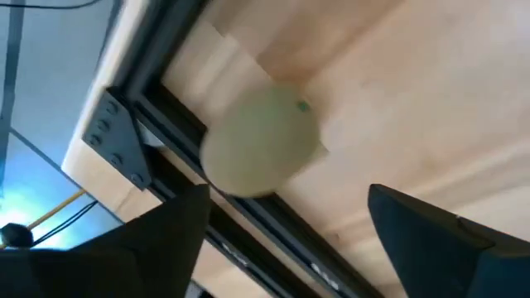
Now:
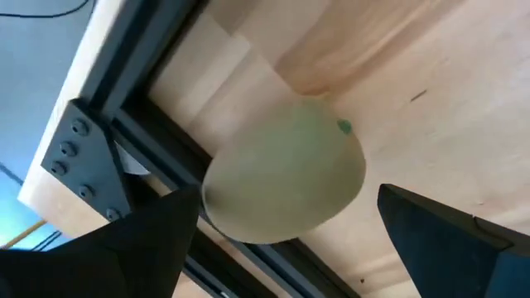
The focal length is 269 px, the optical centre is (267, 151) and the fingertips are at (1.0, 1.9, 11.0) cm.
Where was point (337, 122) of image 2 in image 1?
[297, 103]
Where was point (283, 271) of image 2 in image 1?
[270, 225]
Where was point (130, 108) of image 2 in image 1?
[148, 94]
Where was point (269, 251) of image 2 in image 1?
[255, 205]
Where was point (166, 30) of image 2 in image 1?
[174, 34]
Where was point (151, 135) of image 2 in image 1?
[164, 114]
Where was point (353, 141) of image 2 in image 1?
[310, 116]
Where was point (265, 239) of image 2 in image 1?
[246, 190]
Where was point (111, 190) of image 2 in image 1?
[134, 159]
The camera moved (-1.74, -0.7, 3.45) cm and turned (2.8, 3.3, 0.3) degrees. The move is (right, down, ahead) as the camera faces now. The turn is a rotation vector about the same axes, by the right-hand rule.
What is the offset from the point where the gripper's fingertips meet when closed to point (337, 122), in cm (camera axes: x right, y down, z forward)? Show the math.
Same point in image 1: (297, 103)
Lens distortion: small
Without the rotation = (297, 103) rotated by (-2.8, -3.3, -0.3) degrees = (281, 117)
Parallax in x = 281 − 337 = -56 px
Pixels from centre = 281 − 267 = 14 px
Depth = (focal length × move right − pixels from centre × move ahead) ÷ parallax = (269 × (-1.74) − 14 × 3.45) ÷ (-56) = (-468.06 − 48.3) ÷ (-56) = -516.36 ÷ (-56) = 9.2 cm
Right of the camera = (x − centre x) × depth ÷ focal length = (337 − 267) × 9.2 ÷ 269 = 2.4 cm
Down from the camera = (y − centre y) × depth ÷ focal length = (122 − 151) × 9.2 ÷ 269 = -1.0 cm
Offset = (right, down, depth) − fingertips = (2.4, -1.0, 9.2) − (1.0, 1.9, 11.0) = (1.4, -2.9, -1.8) cm
Between the fingers? no
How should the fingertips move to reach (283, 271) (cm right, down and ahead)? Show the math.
Same point in image 1: (270, 225)
Lens distortion: small
Without the rotation = (270, 225) rotated by (-2.8, -3.3, -0.3) degrees = (255, 239)
Parallax in y = 239 − 271 = -32 px
Pixels from centre = 239 − 151 = 88 px
Depth = (focal length × move down − pixels from centre × move ahead) ÷ parallax = (269 × (-0.7) − 88 × 3.45) ÷ (-32) = (-188.3 − 303.6) ÷ (-32) = -491.9 ÷ (-32) = 15.4 cm
Right of the camera = (x − centre x) × depth ÷ focal length = (283 − 267) × 15.4 ÷ 269 = 0.9 cm
Down from the camera = (y − centre y) × depth ÷ focal length = (271 − 151) × 15.4 ÷ 269 = 6.9 cm
Offset = (right, down, depth) − fingertips = (0.9, 6.9, 15.4) − (1.0, 1.9, 11.0) = (-0.1, 5.0, 4.4) cm
Between the fingers? no
